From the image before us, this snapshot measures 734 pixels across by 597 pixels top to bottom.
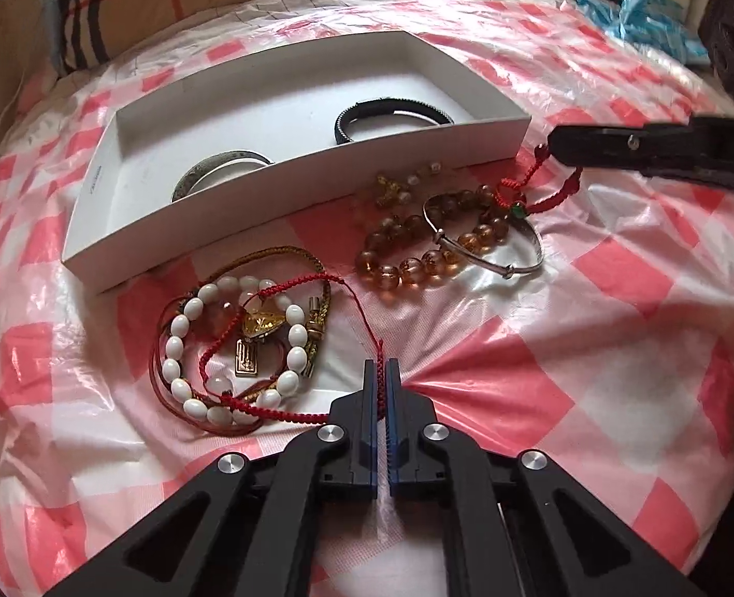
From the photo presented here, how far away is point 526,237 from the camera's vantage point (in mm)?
155

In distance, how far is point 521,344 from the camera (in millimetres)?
120

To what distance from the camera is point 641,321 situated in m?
0.11

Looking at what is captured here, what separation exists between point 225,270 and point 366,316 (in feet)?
0.24

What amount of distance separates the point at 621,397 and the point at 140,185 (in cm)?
31.1

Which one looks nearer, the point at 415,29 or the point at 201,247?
the point at 201,247

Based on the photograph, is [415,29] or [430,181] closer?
[430,181]

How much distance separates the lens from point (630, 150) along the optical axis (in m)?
0.08

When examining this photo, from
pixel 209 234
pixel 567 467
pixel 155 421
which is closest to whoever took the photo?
pixel 567 467

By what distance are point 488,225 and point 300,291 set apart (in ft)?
0.32

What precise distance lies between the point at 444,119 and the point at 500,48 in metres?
0.18

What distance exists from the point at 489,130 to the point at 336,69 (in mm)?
175

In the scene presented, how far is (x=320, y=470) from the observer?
70mm

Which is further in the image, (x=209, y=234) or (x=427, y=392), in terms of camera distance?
(x=209, y=234)

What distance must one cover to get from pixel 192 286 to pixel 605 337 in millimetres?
200

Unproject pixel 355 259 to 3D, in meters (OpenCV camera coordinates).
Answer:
(-0.005, -0.018, 0.147)

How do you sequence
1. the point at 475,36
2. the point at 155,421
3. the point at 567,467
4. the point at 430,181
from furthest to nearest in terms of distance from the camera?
the point at 475,36 → the point at 430,181 → the point at 155,421 → the point at 567,467

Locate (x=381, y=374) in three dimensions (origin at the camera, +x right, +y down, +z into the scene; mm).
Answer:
(5, 28, 117)

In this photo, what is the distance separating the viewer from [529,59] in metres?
0.23

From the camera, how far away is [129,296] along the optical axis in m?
0.14

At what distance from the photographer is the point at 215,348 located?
0.12 meters

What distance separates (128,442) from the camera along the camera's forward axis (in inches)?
4.06

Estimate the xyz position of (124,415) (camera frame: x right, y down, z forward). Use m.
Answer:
(-0.114, 0.056, 0.111)
